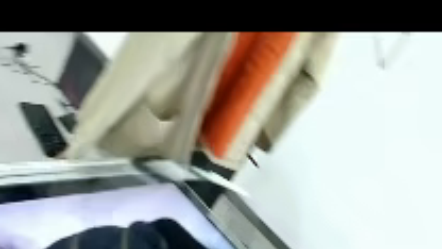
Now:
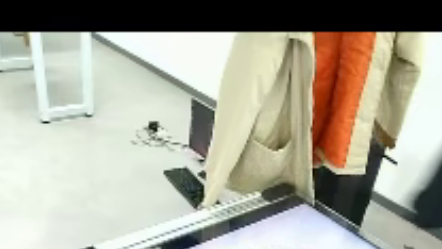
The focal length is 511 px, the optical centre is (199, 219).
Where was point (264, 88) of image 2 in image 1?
[173, 53]
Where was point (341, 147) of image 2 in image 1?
[224, 138]
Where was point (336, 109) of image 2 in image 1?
[232, 99]
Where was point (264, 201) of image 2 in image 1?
[136, 169]
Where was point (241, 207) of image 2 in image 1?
[110, 169]
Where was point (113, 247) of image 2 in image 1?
out of view
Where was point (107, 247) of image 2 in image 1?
out of view
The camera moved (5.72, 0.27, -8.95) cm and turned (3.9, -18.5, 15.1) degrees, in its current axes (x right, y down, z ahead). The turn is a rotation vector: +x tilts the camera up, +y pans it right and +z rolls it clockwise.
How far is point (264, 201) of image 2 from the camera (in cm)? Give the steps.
Same point in image 1: (136, 169)
Lens distortion: small
Corrected for the turn = (136, 169) rotated by (-3.9, 18.5, -15.1) degrees = (294, 200)
Shift in x = 294 - 264 = 30 px
Pixels from centre = 294 - 199 = 95 px
Depth = (focal length * move right - pixels from centre * move ahead) / shift = (511 * 5.72 - 95 * (-8.95)) / 30 = (2922.92 - (-850.25)) / 30 = 3773.17 / 30 = 125.8 cm
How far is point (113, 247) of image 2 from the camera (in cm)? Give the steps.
Same point in image 1: out of view, so can't triangulate
Estimated depth: about 107.3 cm
